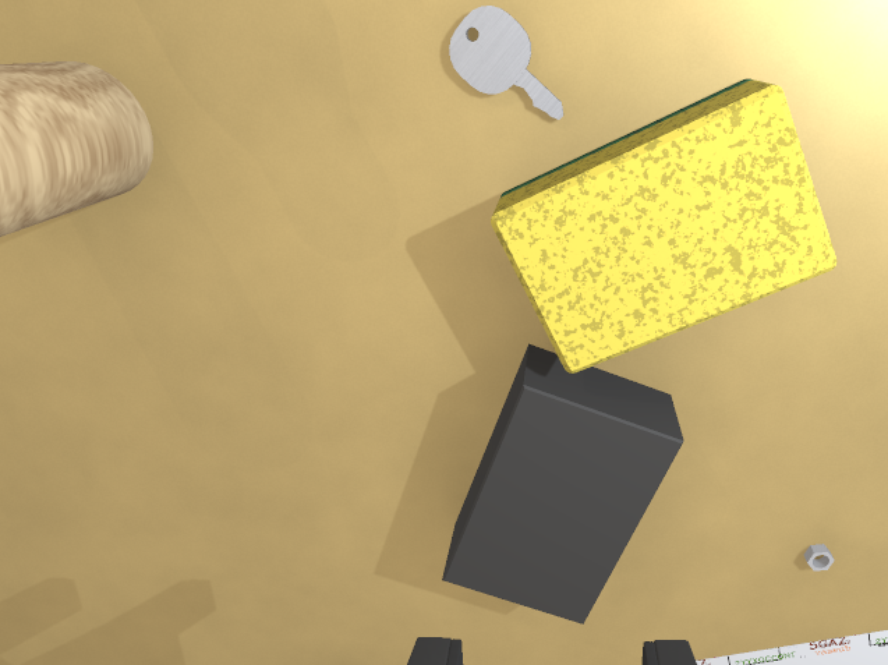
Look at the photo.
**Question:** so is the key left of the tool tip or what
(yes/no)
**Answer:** Yes

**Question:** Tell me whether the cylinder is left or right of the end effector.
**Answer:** Left

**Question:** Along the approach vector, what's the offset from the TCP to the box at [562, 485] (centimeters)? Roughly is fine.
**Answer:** 10 cm

